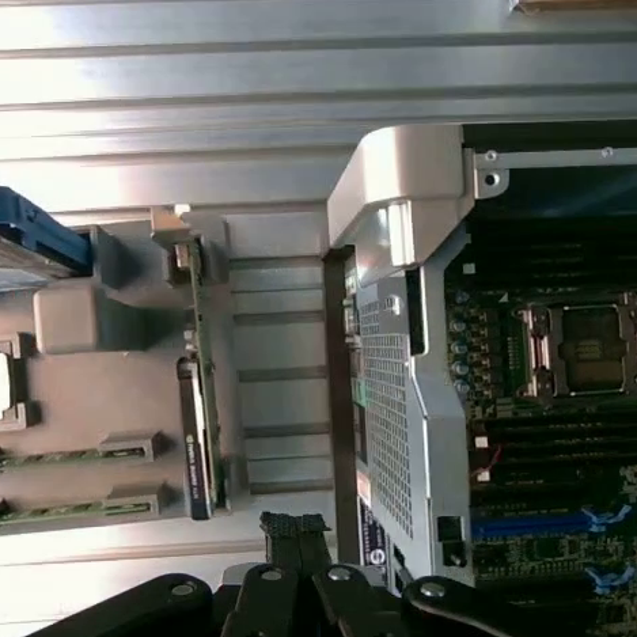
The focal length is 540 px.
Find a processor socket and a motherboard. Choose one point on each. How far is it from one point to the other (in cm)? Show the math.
Processor socket: pixel (588, 348), depth ~ 36.7 cm
Motherboard: pixel (576, 314), depth ~ 36.8 cm
Difference in the image plane ~ 2.5 cm
Depth difference = 36.8 - 36.7 = 0.1 cm
Distance = sqrt(difference in the image plane**2 + depth difference**2) = sqrt(2.5**2 + 0.1**2) = 2.5 cm
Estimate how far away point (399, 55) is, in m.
0.393
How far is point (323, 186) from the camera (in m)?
0.389
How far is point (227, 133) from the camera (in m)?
0.389
